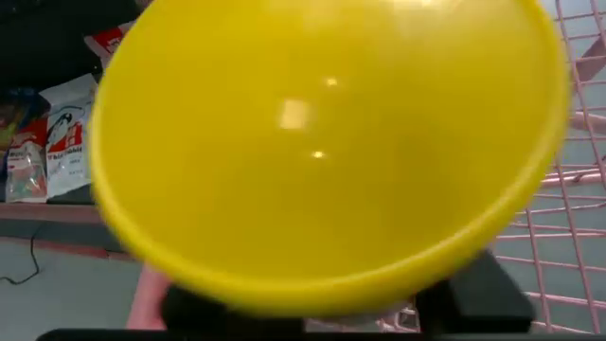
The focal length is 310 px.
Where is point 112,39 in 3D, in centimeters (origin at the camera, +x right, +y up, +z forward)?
(-20.2, 13.9, 33.0)

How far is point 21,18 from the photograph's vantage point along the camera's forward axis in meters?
0.55

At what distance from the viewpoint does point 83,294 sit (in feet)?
3.63

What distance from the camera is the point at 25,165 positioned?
599 mm

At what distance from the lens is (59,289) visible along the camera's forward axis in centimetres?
115.8

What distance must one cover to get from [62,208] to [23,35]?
0.34 m

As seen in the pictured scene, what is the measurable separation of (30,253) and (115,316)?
59.6cm

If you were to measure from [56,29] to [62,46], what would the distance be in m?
0.05

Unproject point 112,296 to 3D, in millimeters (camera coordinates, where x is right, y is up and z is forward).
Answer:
(-645, -430, 1055)

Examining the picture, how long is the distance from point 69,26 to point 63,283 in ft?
3.38

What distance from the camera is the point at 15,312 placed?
3.928ft

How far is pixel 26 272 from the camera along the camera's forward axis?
126.0 cm

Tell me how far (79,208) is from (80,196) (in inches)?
0.88

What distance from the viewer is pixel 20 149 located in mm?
613

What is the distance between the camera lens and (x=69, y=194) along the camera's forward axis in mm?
552

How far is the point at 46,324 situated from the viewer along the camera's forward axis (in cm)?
111.8

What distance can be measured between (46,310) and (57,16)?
1.12 metres

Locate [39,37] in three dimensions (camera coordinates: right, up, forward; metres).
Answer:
(-0.495, 0.250, 0.587)
